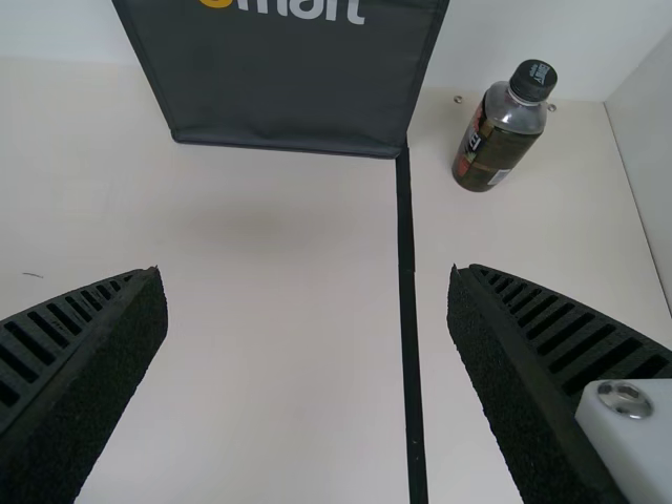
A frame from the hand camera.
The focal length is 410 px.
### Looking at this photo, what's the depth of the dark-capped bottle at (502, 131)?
Approximately 17.0 inches

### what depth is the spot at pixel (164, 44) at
Approximately 16.0 inches

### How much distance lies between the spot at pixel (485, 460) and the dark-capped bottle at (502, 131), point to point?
Approximately 13.0 inches

